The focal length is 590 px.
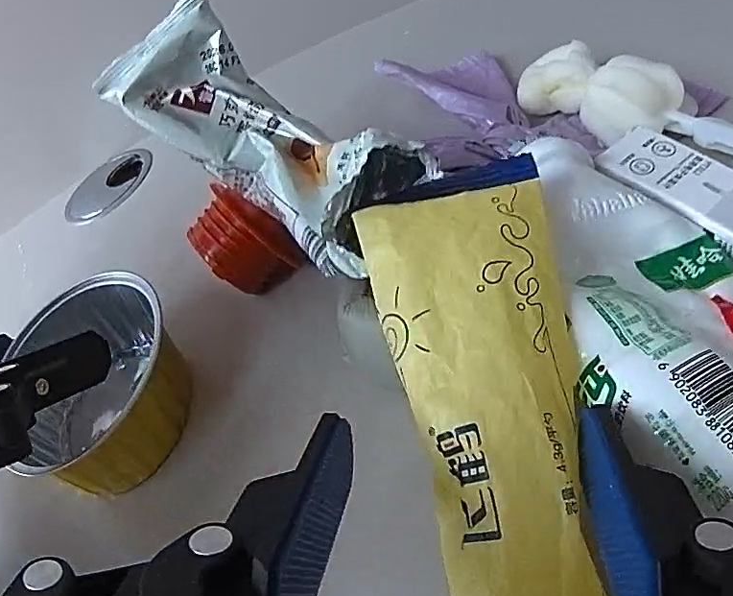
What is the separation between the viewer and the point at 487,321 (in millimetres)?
119

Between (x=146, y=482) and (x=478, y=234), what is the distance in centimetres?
13.8

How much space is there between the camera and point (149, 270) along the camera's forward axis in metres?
0.259

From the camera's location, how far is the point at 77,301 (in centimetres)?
21.1

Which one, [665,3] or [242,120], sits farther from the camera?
[665,3]

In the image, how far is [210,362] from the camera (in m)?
0.209

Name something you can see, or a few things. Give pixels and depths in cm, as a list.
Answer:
- long yellow sachet (504, 441): 10.8 cm

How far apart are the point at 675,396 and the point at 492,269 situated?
0.048 meters

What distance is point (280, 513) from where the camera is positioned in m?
0.088

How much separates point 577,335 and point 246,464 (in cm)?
10.8

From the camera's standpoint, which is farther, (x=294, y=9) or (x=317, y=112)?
(x=294, y=9)

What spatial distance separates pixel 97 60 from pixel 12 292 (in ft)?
0.470

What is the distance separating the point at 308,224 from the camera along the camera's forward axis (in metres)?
0.169

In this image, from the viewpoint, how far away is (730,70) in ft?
0.743

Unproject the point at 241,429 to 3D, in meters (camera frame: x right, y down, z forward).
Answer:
(-0.042, 0.042, 0.187)

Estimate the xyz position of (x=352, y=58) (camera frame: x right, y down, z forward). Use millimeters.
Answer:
(-12, -143, 335)

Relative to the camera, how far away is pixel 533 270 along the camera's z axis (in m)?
0.124

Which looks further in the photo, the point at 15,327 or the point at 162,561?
the point at 15,327
